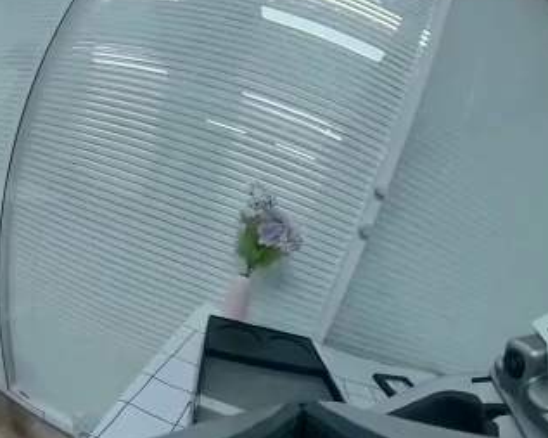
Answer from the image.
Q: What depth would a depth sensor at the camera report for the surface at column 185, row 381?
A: 34 centimetres
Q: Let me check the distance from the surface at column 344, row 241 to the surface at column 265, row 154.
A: 29 centimetres
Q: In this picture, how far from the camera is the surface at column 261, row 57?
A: 65 centimetres
